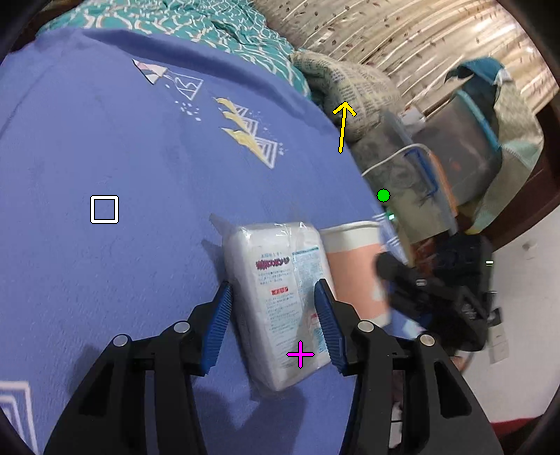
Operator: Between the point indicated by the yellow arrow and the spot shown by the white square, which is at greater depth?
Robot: The point indicated by the yellow arrow is the farther one.
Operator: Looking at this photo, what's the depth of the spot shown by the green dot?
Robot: The camera is 64.2 centimetres from the spot shown by the green dot.
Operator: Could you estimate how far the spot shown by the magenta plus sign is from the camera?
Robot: It's about 11.3 centimetres away.
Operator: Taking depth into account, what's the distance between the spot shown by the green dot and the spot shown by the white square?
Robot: About 72.4 centimetres apart.
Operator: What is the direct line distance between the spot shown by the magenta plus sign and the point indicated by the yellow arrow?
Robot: Looks like 71.9 centimetres.
